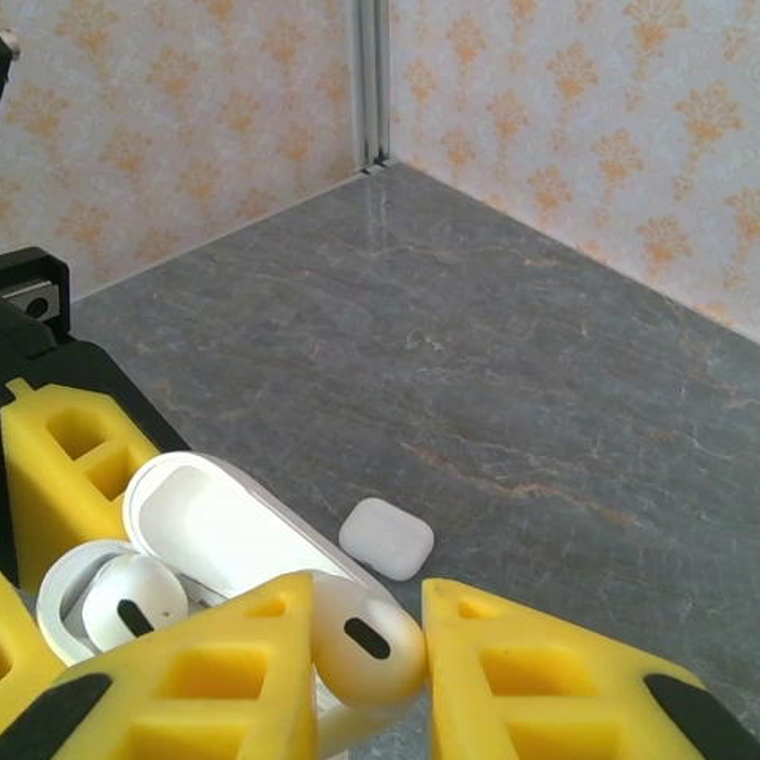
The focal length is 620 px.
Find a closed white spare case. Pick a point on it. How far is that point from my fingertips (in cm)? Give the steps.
Where the fingertips would meet: pixel (377, 607), depth ~ 9.3 cm
Closed white spare case: pixel (387, 539), depth ~ 40.6 cm
Forward = object depth - fingertip depth = 40.6 - 9.3 = 31.3 cm
Right of the fingertips ~ 0.7 cm
Down from the fingertips ~ 7.2 cm
Distance = sqrt(forward**2 + right**2 + down**2) = sqrt(31.3**2 + 0.7**2 + 7.2**2) = 32.1 cm
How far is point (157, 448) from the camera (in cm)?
12.8
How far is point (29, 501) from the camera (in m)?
0.12
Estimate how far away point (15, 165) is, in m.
0.61
